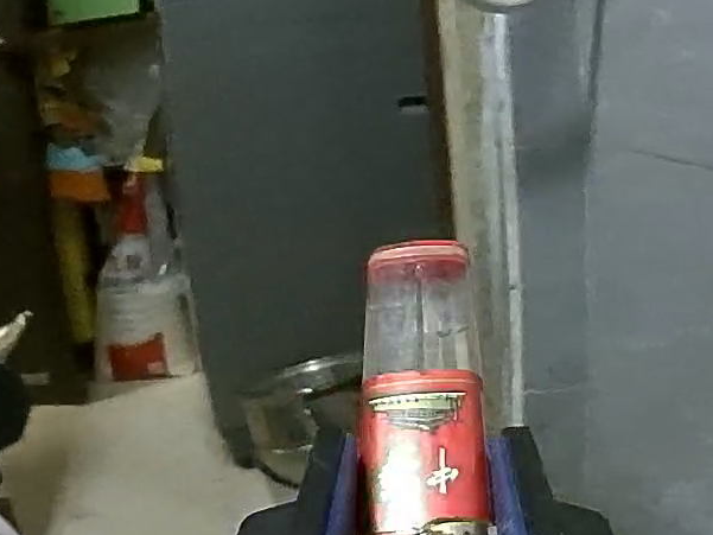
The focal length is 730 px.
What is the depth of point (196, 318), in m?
1.134
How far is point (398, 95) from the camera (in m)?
1.156
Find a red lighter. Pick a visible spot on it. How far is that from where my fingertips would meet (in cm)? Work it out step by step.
Where the fingertips would meet: at (419, 459), depth ≈ 12.9 cm
Red lighter: at (426, 464), depth ≈ 11.9 cm
Ahead = object depth − fingertip depth = 11.9 − 12.9 = -1.0 cm
Right of the fingertips ≈ 0.1 cm
Down from the fingertips ≈ -0.2 cm
Total distance = √(ahead² + right² + down²) = √((-1.0)² + 0.1² + (-0.2)²) = 1.0 cm
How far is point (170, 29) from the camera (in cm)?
102.2
